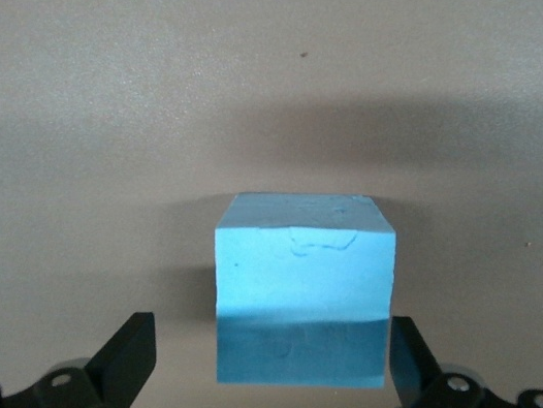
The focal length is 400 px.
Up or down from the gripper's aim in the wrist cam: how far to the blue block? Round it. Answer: up: 4cm
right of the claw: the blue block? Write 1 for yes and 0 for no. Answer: 1
